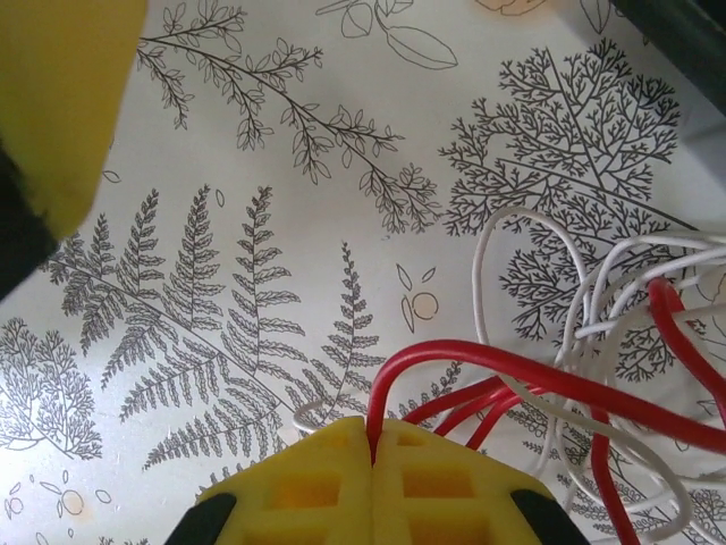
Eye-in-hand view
Depth to point (304, 419), please. Say it as you would aloud.
One hundred thirty-two millimetres.
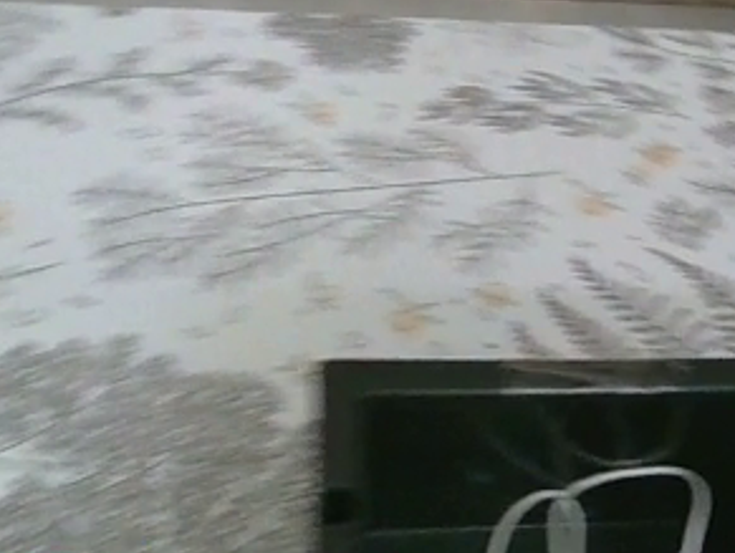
Depth to point (352, 137), please. Say it as you would aloud.
Three hundred sixty-six millimetres.
